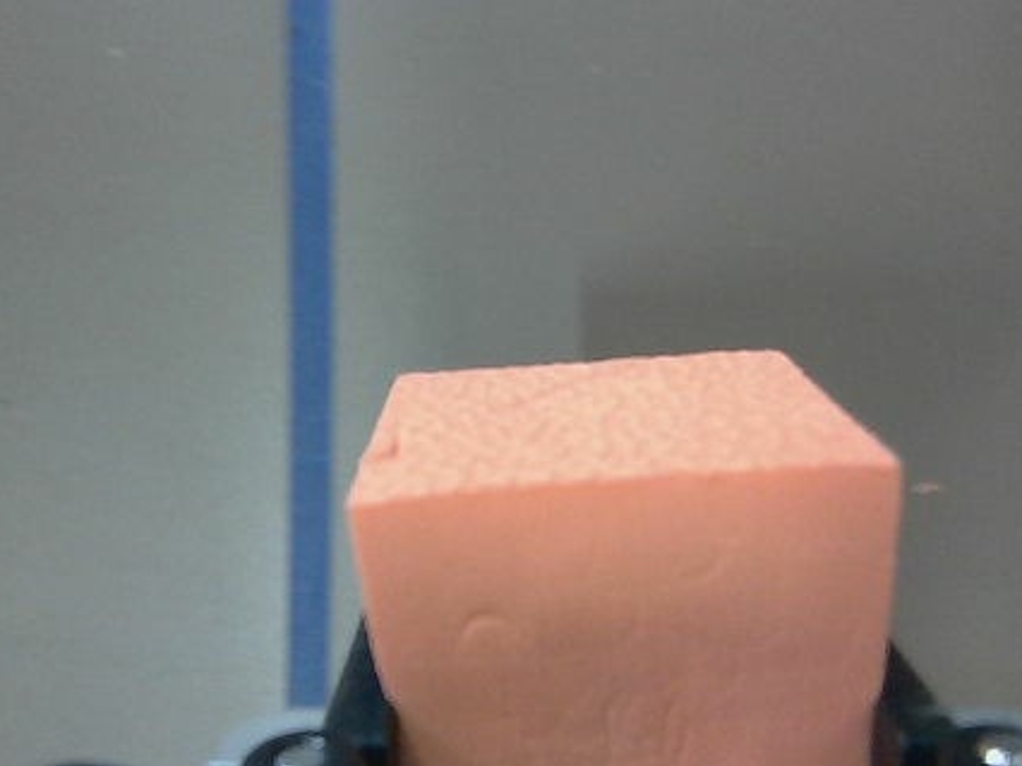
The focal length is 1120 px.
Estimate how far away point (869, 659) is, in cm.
12.6
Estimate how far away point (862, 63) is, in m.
0.21
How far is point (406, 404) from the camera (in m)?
0.14
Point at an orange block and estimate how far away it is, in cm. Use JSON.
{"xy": [624, 558], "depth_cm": 11.6}
